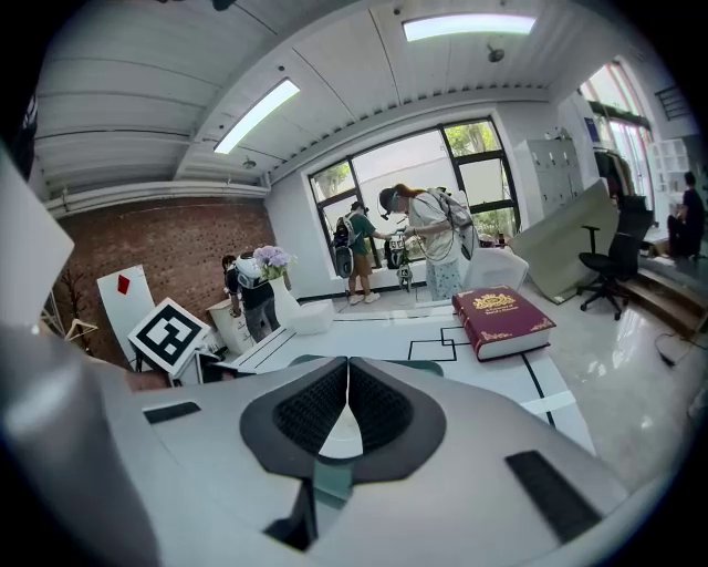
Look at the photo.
Query: Ranking the point at (228, 157) and the point at (339, 205) by distance from the camera, which comes out farther?
Result: the point at (339, 205)
Query: Which sits closer to the camera, the point at (352, 173) or the point at (474, 210), in this frame?
Result: the point at (474, 210)
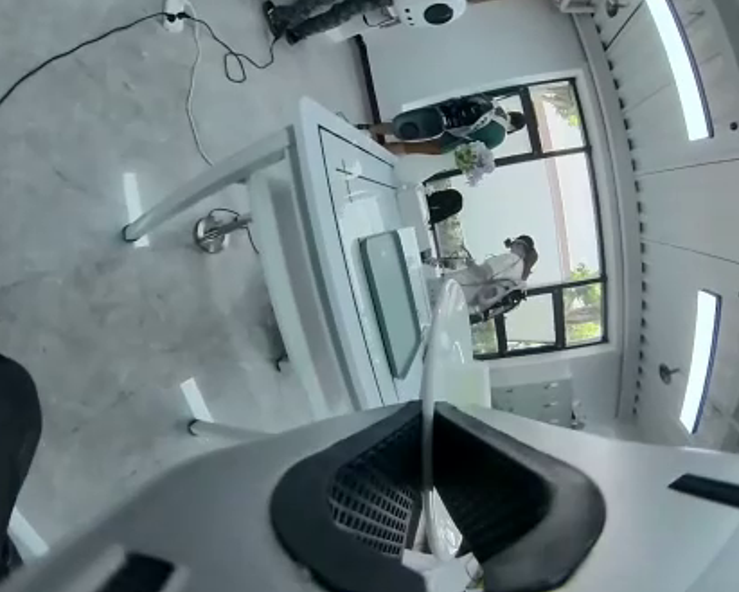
Query: Ranking the point at (258, 326) and the point at (367, 222) by distance from the camera, which comes out farther?
Result: the point at (258, 326)
